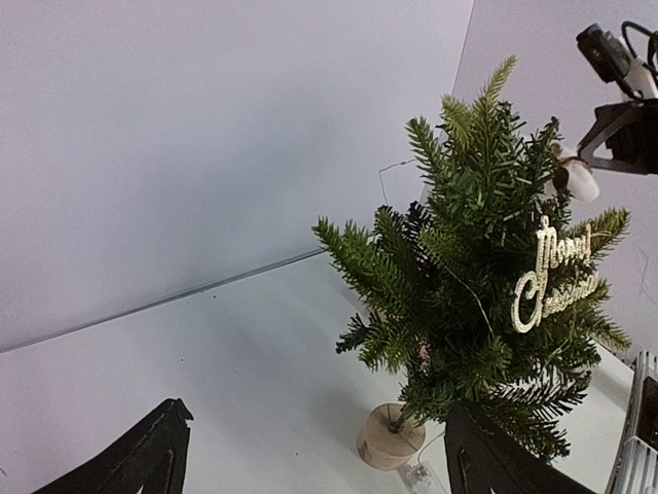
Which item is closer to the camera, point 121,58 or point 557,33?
point 121,58

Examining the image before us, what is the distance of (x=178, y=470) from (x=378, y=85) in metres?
0.684

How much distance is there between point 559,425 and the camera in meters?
0.424

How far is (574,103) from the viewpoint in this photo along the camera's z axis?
1.913 ft

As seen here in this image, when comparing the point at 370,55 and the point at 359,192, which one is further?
the point at 359,192

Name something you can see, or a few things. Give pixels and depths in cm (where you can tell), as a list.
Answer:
- small clear box (416, 474)
- tree (473, 278): 17.7 cm

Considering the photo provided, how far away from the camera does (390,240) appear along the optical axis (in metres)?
0.223

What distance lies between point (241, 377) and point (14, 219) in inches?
14.48

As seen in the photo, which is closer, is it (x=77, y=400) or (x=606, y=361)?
(x=77, y=400)

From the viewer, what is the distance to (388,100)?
675 mm

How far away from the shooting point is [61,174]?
0.347 meters

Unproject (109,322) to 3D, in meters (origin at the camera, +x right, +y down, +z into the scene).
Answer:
(-0.327, 0.126, 0.469)

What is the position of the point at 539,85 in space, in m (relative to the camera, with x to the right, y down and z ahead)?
(0.492, -0.348, 0.628)

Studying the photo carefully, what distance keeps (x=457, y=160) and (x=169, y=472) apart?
204mm

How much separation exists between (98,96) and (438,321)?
1.384 ft

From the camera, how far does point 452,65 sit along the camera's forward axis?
0.761m

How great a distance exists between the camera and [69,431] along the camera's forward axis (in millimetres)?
309

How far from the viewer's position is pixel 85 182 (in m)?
0.376
